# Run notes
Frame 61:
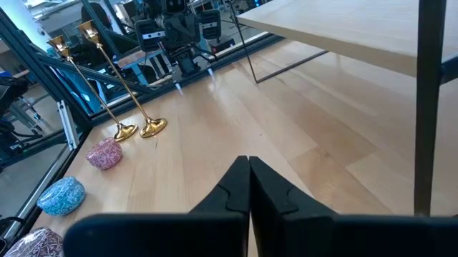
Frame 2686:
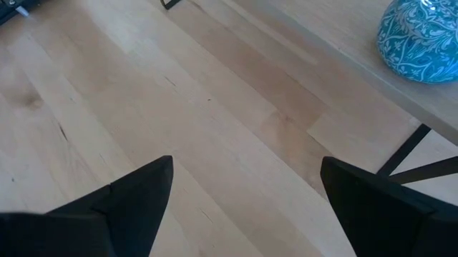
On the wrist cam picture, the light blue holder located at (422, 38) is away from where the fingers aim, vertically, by 5.7 centimetres up.
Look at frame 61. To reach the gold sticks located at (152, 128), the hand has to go left.
